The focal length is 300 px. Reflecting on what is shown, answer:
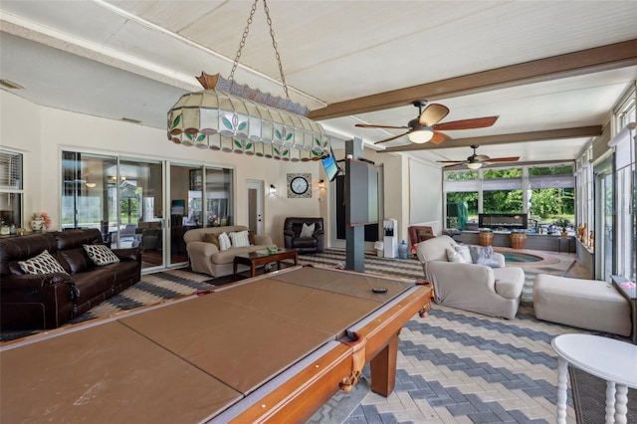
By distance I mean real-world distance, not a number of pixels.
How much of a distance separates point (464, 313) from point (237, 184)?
18.5ft

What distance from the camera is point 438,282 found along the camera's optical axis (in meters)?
4.06

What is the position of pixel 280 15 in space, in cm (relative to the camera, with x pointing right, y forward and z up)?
(-27, 213, 141)

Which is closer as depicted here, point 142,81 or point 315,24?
point 315,24

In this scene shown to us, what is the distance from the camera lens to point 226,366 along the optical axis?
3.75 feet

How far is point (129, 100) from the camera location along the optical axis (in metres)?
4.28

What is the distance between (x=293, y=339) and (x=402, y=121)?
452cm

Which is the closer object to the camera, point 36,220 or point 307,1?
point 307,1

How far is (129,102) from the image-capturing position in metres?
4.36

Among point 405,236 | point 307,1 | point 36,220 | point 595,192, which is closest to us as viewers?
point 307,1

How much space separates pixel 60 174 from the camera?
189 inches

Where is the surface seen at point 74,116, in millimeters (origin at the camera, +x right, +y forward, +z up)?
(-3993, 4871, 1553)

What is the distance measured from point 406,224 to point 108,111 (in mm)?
6770

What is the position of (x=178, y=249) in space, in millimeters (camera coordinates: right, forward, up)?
(-3029, 6457, -808)

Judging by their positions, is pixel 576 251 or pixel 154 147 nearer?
pixel 154 147

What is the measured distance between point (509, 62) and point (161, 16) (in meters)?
3.05

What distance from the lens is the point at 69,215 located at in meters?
4.97

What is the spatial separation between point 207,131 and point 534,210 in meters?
10.8

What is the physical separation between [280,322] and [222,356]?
39 centimetres

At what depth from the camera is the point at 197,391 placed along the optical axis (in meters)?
0.99

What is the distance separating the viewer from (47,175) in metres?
4.63

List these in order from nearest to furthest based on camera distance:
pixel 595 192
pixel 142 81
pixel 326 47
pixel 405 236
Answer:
pixel 326 47 → pixel 142 81 → pixel 595 192 → pixel 405 236

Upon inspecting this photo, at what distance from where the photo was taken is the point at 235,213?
7.30m
